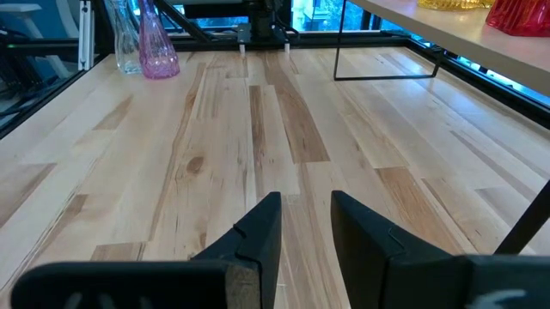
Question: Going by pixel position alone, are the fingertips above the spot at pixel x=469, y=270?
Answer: yes

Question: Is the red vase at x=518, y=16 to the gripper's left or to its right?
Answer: right

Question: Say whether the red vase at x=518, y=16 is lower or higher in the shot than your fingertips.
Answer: higher

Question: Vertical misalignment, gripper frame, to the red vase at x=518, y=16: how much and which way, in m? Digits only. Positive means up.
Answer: +0.081

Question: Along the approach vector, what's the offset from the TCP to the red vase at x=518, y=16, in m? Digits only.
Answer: 0.140

